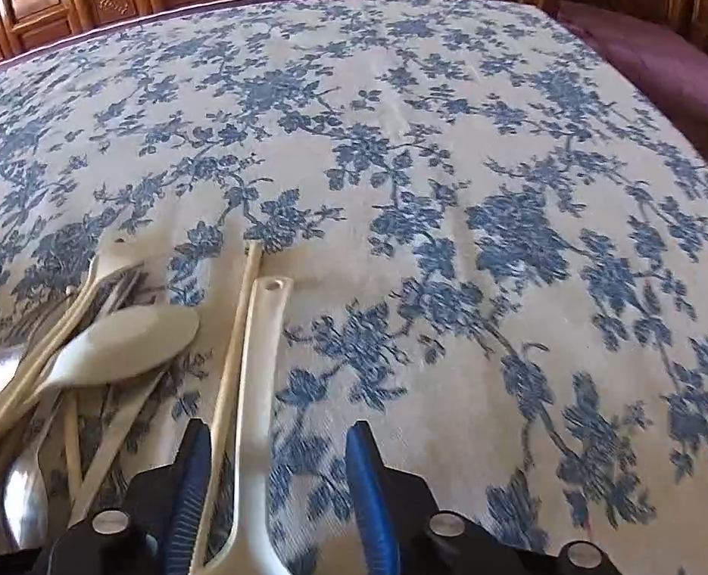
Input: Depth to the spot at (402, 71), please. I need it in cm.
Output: Approximately 33.8cm.
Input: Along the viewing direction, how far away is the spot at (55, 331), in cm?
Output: Approximately 15.7cm.
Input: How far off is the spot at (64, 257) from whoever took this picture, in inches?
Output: Approximately 8.3in.
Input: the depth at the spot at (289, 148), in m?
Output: Approximately 0.263m.
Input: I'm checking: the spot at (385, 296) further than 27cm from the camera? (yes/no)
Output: No.
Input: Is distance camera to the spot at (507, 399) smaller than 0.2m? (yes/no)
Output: Yes.
